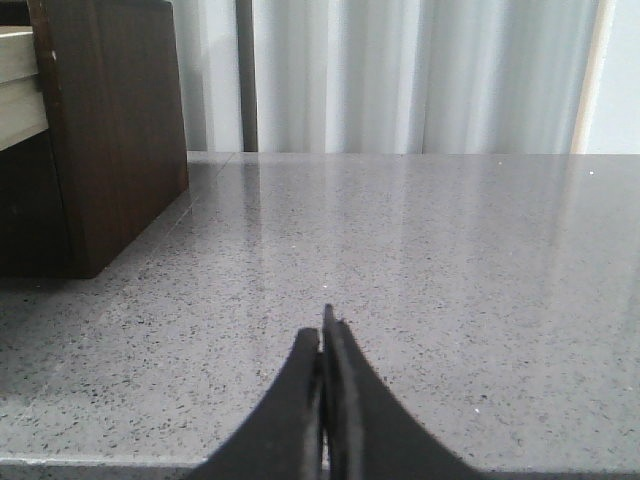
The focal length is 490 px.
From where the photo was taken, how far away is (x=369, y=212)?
0.526 metres

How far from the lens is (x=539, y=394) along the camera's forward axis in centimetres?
26.0

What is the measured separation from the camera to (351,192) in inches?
23.55

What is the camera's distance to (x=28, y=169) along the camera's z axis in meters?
0.342

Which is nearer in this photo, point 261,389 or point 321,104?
point 261,389

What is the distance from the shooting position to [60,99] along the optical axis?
33.0 centimetres

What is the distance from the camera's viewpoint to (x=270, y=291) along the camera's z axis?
0.362m

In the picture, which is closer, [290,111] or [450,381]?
[450,381]

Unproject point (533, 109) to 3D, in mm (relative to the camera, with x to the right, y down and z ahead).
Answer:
(339, -186, 776)

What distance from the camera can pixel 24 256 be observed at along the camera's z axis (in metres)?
0.371

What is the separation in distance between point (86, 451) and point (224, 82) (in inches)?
24.66

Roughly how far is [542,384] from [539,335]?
0.163 ft

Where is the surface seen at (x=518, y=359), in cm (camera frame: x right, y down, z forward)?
(11.7, 7.6, 28.8)

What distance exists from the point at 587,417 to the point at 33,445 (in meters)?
0.263

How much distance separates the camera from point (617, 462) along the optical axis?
0.717 ft

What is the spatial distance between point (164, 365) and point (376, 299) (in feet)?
0.491

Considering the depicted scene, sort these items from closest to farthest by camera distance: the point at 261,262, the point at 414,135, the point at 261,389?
the point at 261,389 → the point at 261,262 → the point at 414,135
